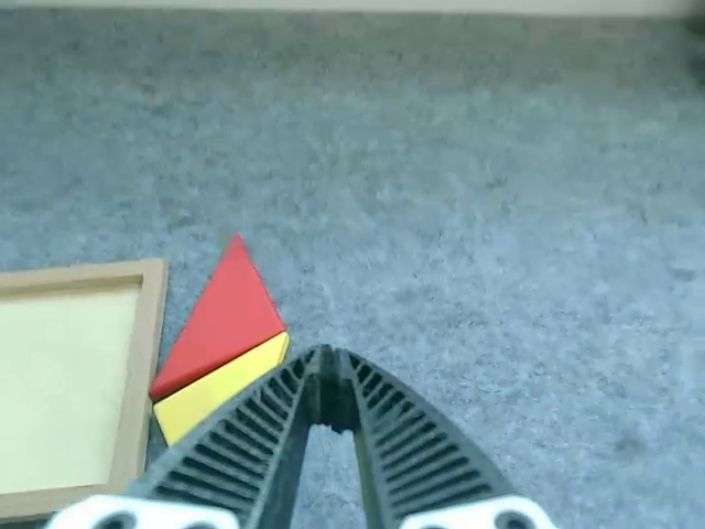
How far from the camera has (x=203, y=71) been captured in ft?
1.238

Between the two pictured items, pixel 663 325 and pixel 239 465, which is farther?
pixel 663 325

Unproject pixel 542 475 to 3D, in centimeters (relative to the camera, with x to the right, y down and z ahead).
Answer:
(7.7, 9.1, 21.6)

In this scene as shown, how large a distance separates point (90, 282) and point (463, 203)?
21.4cm

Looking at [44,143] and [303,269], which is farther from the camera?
[44,143]

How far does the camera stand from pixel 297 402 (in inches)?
4.08

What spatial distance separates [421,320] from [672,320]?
132 millimetres

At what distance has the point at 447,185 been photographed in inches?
12.42

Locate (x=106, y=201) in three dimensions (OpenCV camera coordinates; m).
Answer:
(-0.156, -0.038, 0.301)

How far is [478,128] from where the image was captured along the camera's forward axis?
34.8cm

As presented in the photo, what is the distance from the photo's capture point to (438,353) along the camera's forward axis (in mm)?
249

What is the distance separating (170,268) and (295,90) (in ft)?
0.553

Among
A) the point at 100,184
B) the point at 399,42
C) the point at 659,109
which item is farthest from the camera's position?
the point at 399,42

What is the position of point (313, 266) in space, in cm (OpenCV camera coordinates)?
(-2.9, 0.1, 27.8)

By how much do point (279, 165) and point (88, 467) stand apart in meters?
0.196

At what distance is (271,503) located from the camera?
0.082m

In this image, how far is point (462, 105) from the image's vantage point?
0.363 m

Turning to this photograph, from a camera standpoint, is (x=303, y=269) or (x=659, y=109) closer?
(x=303, y=269)

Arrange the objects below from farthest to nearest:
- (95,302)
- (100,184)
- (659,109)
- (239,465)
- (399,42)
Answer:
(399,42) > (659,109) > (100,184) > (95,302) > (239,465)

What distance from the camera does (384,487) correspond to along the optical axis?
82 mm

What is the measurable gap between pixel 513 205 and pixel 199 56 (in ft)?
0.874

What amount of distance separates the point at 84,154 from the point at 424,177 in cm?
22.1

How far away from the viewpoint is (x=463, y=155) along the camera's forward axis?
0.332 meters
